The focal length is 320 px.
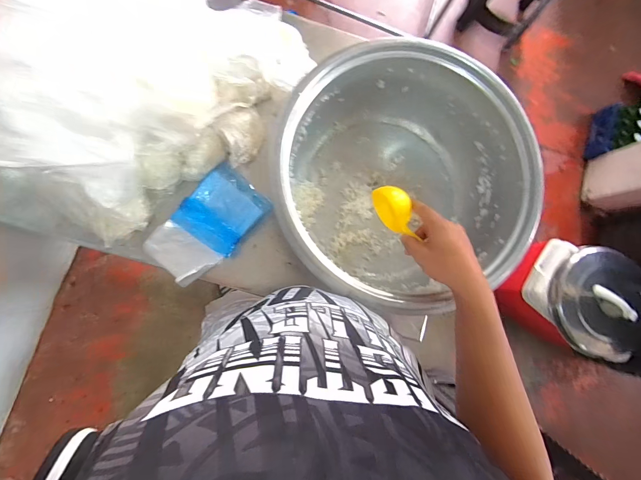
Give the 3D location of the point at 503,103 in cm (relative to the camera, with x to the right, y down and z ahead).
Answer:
(30.6, -22.8, 53.2)

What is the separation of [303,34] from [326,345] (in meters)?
0.68

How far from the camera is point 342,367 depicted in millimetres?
259

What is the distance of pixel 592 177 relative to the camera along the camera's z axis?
159.1 cm

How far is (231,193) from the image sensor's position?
61.5 centimetres

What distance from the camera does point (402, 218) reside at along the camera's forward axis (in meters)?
0.52

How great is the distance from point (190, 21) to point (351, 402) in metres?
0.64

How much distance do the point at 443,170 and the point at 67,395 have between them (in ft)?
5.25

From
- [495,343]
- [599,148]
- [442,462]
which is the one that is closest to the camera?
[442,462]

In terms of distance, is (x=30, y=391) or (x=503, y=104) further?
(x=30, y=391)

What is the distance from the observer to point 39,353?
125.9 centimetres

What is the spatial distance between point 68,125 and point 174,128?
0.304 feet

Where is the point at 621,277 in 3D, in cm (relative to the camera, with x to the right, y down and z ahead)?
(105.4, 13.0, 111.6)

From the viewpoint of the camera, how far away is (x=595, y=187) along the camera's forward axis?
1.57 metres

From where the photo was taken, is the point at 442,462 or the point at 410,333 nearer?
the point at 442,462

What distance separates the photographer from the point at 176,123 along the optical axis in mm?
348

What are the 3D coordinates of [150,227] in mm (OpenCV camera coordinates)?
(-326, -25, 611)

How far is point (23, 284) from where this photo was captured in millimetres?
1209

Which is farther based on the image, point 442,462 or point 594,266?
point 594,266

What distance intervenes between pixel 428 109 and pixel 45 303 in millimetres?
1541

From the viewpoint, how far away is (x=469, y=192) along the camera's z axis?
656 millimetres

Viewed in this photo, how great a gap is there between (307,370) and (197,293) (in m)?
1.15

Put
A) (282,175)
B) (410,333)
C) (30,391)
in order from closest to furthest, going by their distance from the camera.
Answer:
(282,175) < (410,333) < (30,391)
